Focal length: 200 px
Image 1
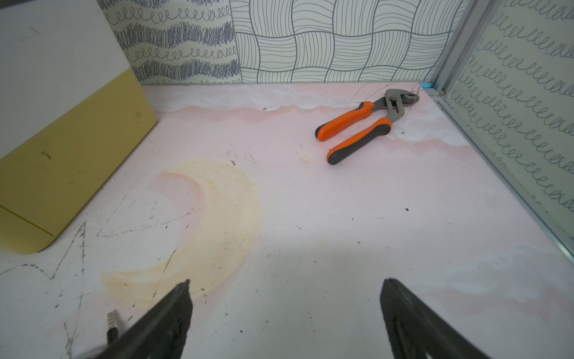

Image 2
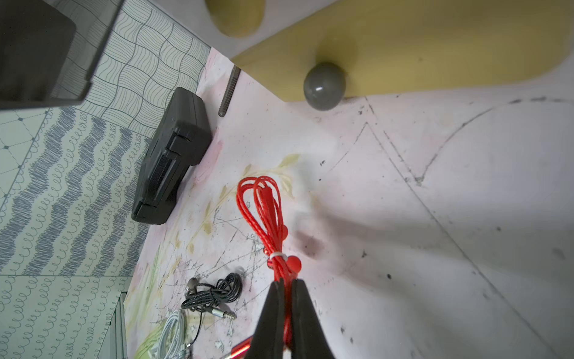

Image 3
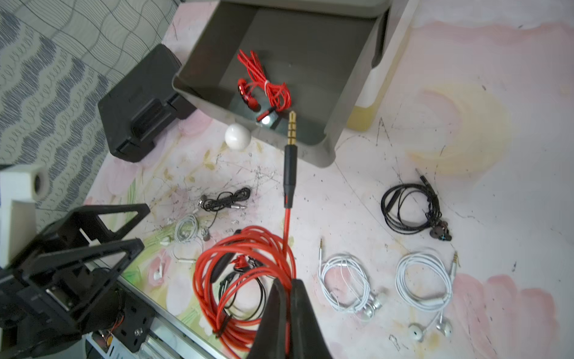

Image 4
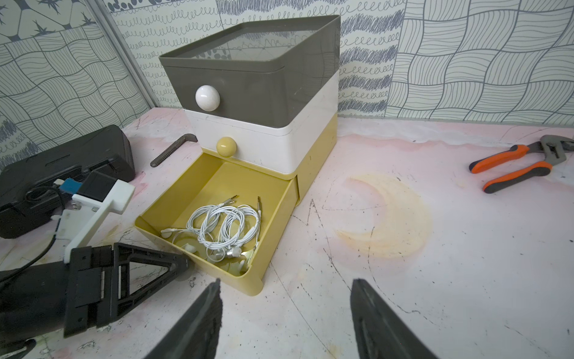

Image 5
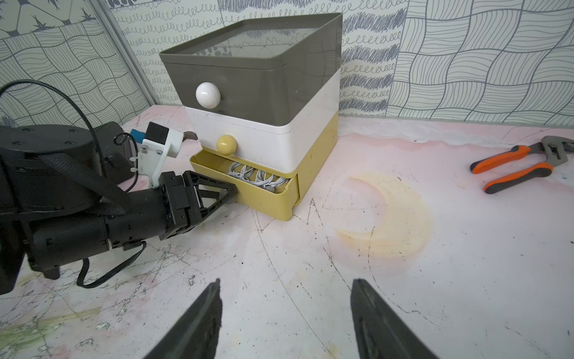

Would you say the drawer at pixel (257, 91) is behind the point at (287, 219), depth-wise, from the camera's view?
no
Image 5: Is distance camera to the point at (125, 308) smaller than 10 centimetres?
no
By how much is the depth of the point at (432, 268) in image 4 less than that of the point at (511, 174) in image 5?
5.5 centimetres
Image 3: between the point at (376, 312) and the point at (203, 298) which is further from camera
the point at (376, 312)
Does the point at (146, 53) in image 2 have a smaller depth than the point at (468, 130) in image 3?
no
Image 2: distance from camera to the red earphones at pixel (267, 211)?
12.6 centimetres
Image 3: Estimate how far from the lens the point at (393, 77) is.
37.1 centimetres
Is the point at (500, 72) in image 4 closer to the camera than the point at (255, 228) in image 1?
no
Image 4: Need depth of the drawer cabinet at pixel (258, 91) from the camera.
22.0 centimetres
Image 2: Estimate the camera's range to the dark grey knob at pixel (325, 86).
13.0 centimetres
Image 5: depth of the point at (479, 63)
39.7 centimetres
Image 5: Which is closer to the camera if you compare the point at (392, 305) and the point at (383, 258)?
the point at (392, 305)
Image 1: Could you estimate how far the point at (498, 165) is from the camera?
27.7 centimetres
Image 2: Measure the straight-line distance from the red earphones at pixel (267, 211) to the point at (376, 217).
6.7 centimetres
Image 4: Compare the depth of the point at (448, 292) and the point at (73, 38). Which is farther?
the point at (73, 38)
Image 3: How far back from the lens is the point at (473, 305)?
26.8 centimetres
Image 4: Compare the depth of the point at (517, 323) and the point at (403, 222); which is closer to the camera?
the point at (517, 323)
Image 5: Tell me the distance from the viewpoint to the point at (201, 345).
7.6 centimetres
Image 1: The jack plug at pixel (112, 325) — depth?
14.9 centimetres
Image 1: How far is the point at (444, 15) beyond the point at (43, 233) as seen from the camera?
15.7 centimetres
